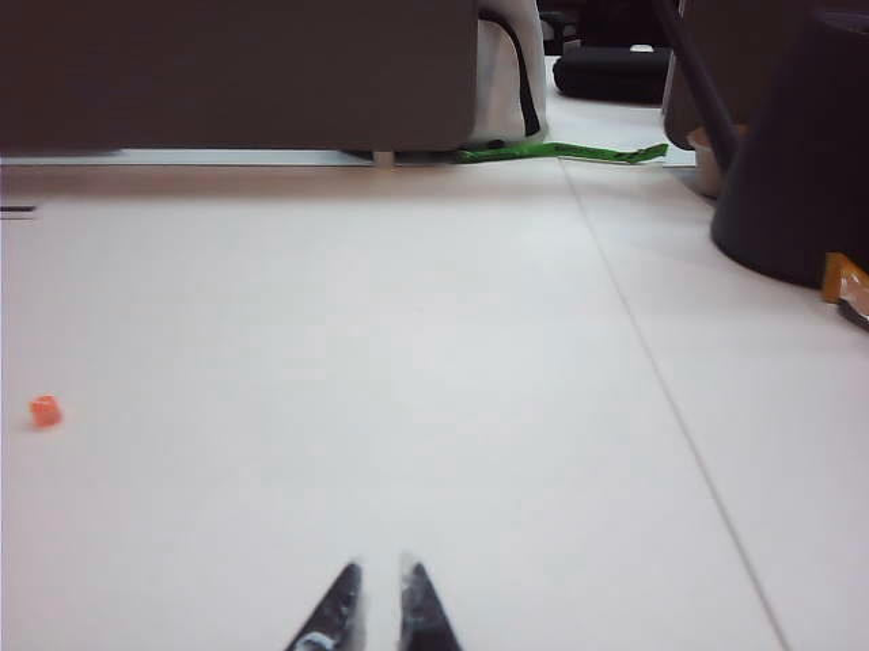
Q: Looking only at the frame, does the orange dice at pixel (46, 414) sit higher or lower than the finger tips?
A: Higher.
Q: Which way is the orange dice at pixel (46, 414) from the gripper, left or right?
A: Left!
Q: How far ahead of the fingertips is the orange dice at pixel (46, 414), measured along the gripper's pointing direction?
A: 18.8 centimetres forward.
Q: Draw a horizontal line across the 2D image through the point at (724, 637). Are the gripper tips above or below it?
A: Above.
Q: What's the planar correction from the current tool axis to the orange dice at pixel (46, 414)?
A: 20.4 centimetres left and 13.1 centimetres down.
